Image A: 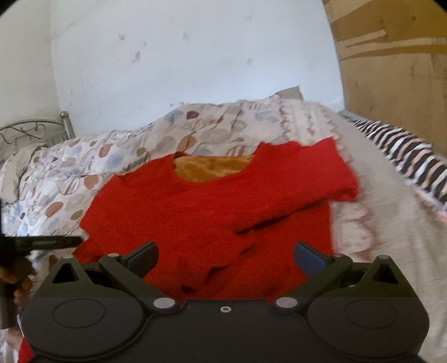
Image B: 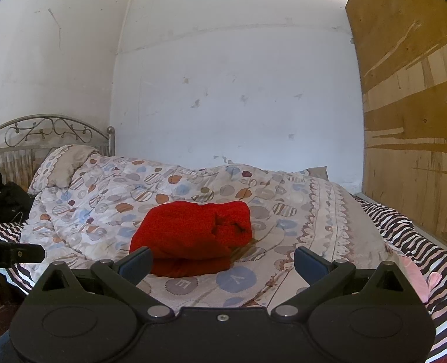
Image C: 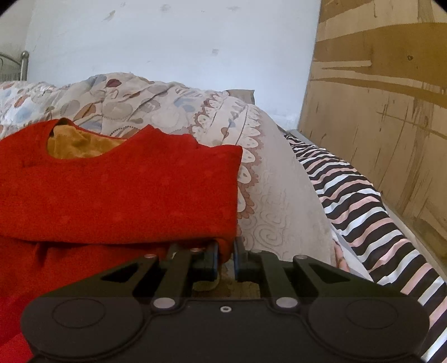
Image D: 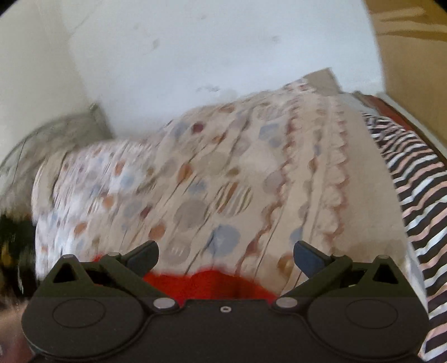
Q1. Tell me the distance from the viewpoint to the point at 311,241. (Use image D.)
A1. 26.6 cm

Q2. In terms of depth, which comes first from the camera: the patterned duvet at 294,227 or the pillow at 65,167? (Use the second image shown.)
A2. the patterned duvet

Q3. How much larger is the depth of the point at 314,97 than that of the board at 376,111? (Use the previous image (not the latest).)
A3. 50.2 cm

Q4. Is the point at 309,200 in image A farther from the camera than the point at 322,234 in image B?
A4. no

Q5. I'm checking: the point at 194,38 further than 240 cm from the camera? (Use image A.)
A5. no

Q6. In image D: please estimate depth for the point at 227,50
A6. 106.3 cm

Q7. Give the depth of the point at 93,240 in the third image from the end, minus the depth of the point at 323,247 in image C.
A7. 27.1 cm

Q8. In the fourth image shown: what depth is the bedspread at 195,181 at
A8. 46.6 cm

